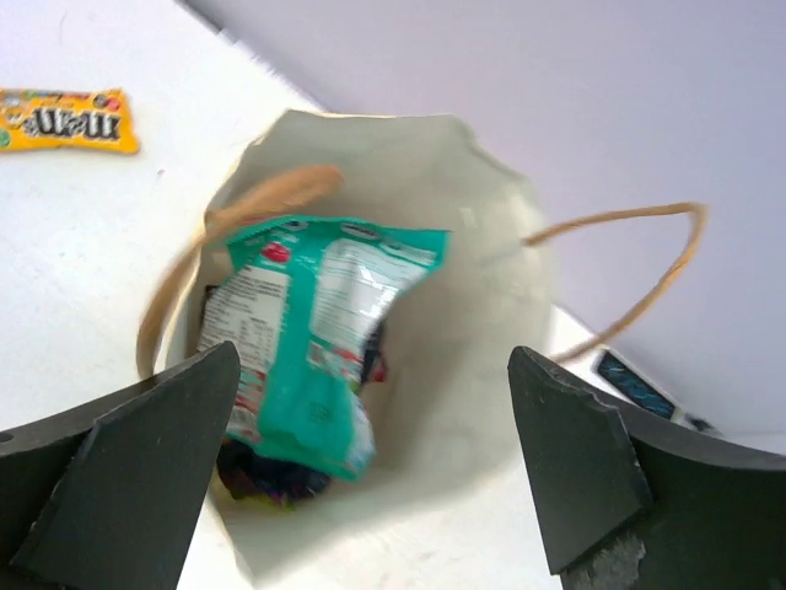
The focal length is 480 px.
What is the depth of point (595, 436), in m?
0.09
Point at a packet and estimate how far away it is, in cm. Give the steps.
Pixel: (39, 119)
Opposite edges: (69, 92), (69, 145)
Size in pixels = 145 - 92 = 53 px
Physical size: about 5.0 cm
Distance = focal length * physical size / size in pixels = 480 * 5.0 / 53 = 45.3 cm
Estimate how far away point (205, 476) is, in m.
0.12
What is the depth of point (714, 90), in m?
0.30
